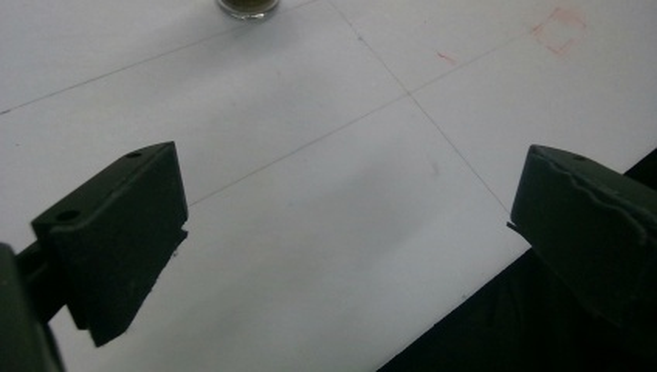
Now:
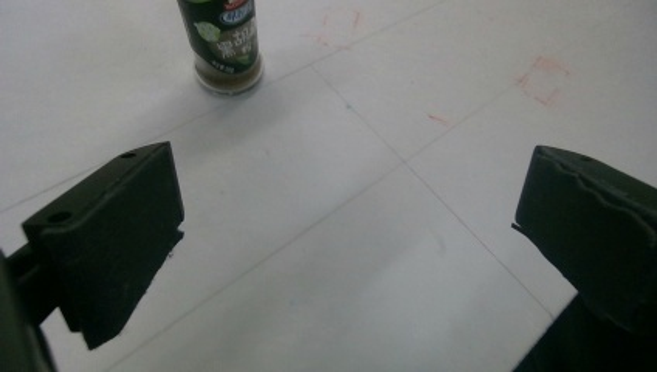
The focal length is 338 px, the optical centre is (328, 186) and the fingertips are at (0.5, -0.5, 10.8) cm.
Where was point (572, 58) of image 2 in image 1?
[592, 11]
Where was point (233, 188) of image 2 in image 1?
[244, 101]
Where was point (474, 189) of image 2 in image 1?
[474, 125]
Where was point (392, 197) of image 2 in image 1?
[394, 123]
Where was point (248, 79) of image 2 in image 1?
[266, 3]
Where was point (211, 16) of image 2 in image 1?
out of view
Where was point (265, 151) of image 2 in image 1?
[277, 71]
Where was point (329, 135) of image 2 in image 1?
[338, 63]
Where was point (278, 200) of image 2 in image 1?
[285, 116]
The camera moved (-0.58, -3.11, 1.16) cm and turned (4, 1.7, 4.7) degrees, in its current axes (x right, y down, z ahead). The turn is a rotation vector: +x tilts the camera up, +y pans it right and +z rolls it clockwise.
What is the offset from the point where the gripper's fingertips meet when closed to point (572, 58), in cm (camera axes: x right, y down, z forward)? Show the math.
Match in image 1: (592, 11)
Lens distortion: small
Without the rotation = (592, 11) rotated by (-4, -1.7, -4.7) degrees = (554, 24)
Disparity in y = 24 - 58 = -34 px
Pixels from centre = 24 - 186 = -162 px
Depth = (focal length * move down - pixels from centre * move ahead) / disparity = (338 * (-3.11) - (-162) * 1.16) / (-34) = (-1051.18 - (-187.92)) / (-34) = -863.26 / (-34) = 25.4 cm
Right of the camera ~ 18.6 cm
Down from the camera ~ -9.8 cm
From the fingertips = (right, down, depth) - fingertips = (18.6, -9.8, 25.4) - (0.5, -0.5, 10.8) = (18.1, -9.3, 14.6) cm
Between the fingers? no
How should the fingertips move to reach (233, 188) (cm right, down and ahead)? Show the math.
Match in image 1: (244, 101)
Lens distortion: small
Without the rotation = (244, 101) rotated by (-4, -1.7, -4.7) degrees = (229, 133)
Disparity in y = 133 - 188 = -55 px
Pixels from centre = 133 - 186 = -53 px
Depth = (focal length * move down - pixels from centre * move ahead) / disparity = (338 * (-3.11) - (-53) * 1.16) / (-55) = (-1051.18 - (-61.48)) / (-55) = -989.7 / (-55) = 18.0 cm
Right of the camera = (x - centre x) * depth / focal length = (233 - 328) * 18.0 / 338 = -5.1 cm
Down from the camera = (y - centre y) * depth / focal length = (188 - 186) * 18.0 / 338 = 0.1 cm
From the fingertips = (right, down, depth) - fingertips = (-5.1, 0.1, 18.0) - (0.5, -0.5, 10.8) = (-5.6, 0.6, 7.2) cm
Between the fingers? no
